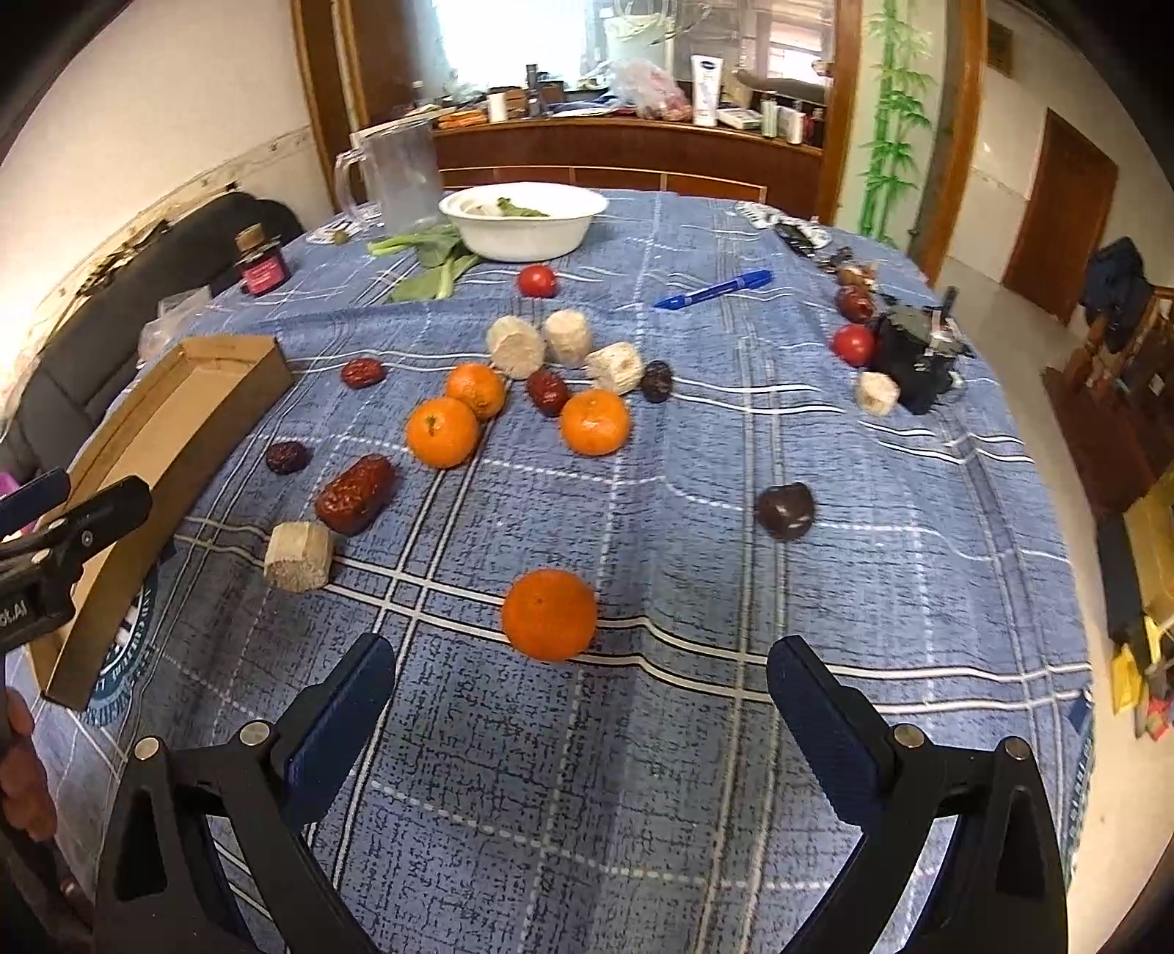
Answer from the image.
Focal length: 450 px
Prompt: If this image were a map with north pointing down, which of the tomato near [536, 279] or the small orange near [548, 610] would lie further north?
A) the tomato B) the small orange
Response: B)

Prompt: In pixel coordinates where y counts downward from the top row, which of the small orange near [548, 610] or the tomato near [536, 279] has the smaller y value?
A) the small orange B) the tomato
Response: B)

